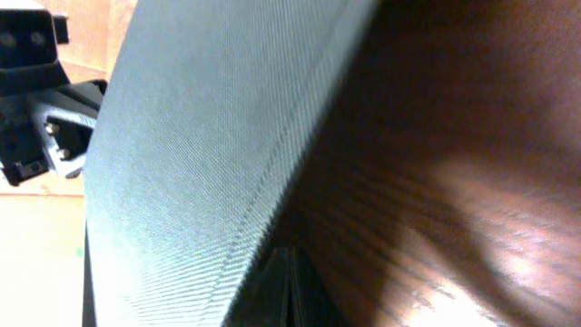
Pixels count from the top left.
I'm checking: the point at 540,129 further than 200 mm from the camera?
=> no
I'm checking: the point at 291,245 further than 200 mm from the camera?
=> no
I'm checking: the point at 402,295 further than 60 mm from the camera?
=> yes
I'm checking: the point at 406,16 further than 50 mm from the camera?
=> yes
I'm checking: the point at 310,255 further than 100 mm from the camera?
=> yes
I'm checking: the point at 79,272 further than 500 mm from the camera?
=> yes
